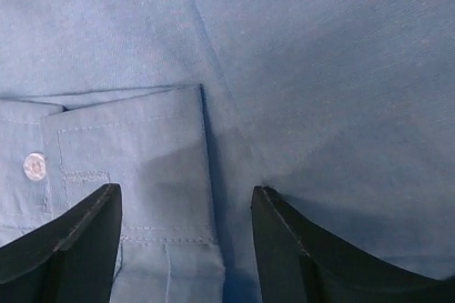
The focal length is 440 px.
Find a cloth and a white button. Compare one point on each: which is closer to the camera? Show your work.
Cloth: pixel (354, 22), depth ~ 10.3 cm
White button: pixel (33, 165), depth ~ 18.2 cm
Depths: 10.3 < 18.2
Closer to the camera: cloth
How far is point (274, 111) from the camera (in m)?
0.124
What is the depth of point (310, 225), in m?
0.105
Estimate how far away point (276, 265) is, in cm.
10.2
